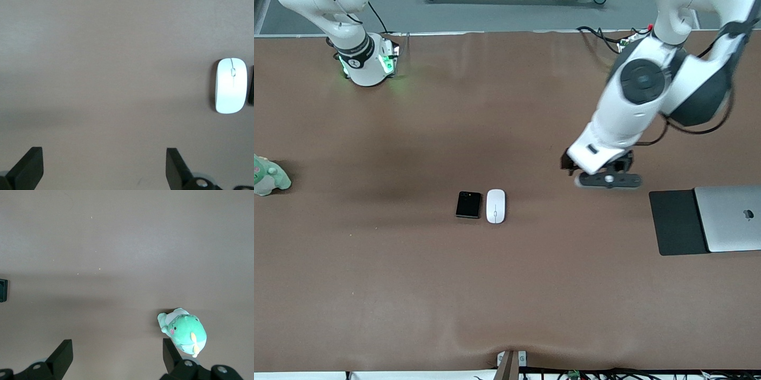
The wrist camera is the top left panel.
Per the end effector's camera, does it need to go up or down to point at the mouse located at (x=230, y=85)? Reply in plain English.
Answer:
Up, in its own frame.
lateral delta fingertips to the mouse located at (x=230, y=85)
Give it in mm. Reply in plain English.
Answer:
That's 224 millimeters right.
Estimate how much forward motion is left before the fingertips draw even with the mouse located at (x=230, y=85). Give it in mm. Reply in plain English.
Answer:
Looks like 237 millimeters.
